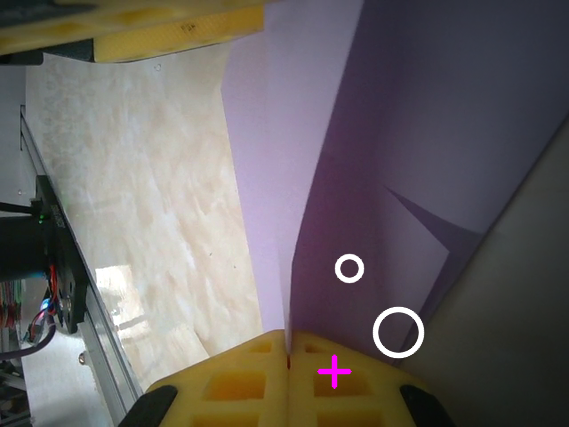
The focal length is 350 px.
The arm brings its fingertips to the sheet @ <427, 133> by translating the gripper 1.1 in to the right, 2.2 in up and 0.1 in forward.
